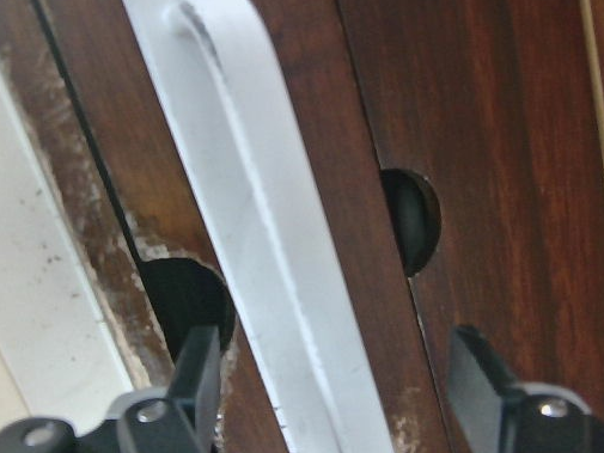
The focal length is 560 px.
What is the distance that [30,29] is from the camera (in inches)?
5.28

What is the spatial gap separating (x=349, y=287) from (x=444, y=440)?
0.075 meters

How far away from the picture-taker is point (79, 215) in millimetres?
146

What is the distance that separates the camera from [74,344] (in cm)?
15.7

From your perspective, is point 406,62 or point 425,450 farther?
point 425,450

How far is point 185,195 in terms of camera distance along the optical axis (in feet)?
0.506

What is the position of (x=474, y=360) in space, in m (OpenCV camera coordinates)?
(0.041, 0.032, 0.136)

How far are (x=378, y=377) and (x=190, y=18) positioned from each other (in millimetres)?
132

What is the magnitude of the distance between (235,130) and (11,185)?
64 millimetres

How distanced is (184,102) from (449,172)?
0.311 ft

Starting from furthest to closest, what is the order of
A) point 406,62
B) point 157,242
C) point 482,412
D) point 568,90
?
1. point 568,90
2. point 406,62
3. point 157,242
4. point 482,412

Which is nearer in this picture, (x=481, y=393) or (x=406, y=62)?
(x=481, y=393)

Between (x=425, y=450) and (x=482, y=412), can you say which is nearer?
(x=482, y=412)

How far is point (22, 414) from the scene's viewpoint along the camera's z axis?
15.5cm

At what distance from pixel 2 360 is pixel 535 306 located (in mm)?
183

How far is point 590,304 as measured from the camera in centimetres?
23.0

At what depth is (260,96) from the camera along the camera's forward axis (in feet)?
0.404

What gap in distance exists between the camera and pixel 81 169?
0.144 metres

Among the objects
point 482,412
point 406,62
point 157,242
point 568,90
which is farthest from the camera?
point 568,90

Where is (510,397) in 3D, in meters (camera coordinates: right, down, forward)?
(0.042, 0.034, 0.115)

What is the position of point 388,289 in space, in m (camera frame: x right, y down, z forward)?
(0.029, 0.021, 0.190)

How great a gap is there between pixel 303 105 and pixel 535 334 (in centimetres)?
13.1

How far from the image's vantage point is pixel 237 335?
0.552 feet
